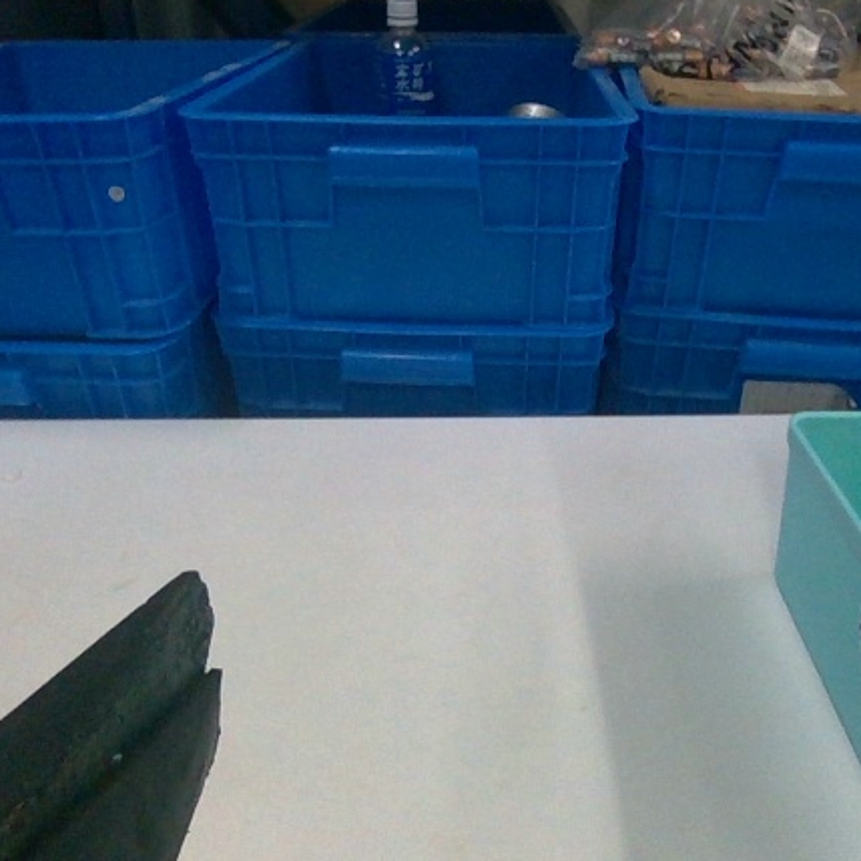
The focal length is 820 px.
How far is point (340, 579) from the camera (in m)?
0.461
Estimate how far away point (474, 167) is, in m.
0.549
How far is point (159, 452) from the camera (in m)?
0.567
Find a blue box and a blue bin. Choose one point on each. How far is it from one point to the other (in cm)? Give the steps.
Blue box: pixel (470, 213), depth ≈ 58.1 cm
Blue bin: pixel (292, 368), depth ≈ 65.2 cm
Difference in the image plane ≈ 18.0 cm
Depth difference = 65.2 - 58.1 = 7.1 cm
Straight-line distance = sqrt(difference in the image plane^2 + depth difference^2) = sqrt(18.0^2 + 7.1^2) = 19.3 cm
